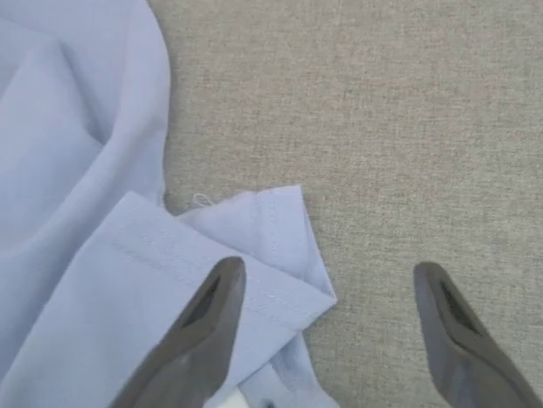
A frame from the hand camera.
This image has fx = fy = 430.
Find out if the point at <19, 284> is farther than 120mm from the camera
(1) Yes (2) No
(1)
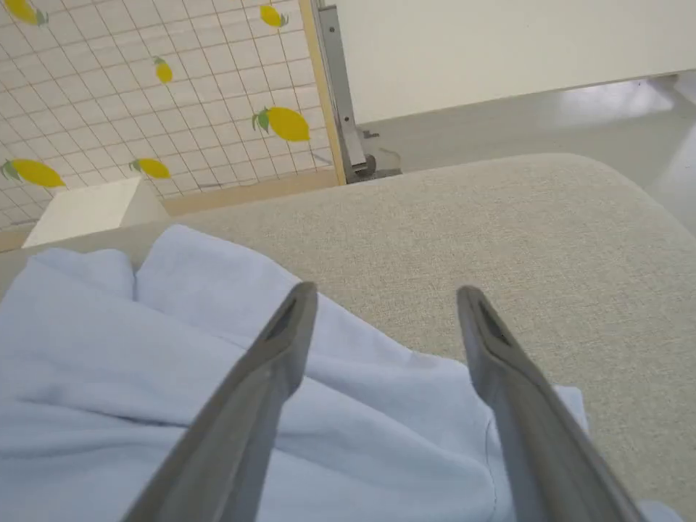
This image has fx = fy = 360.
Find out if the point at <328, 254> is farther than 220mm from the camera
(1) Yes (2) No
(1)
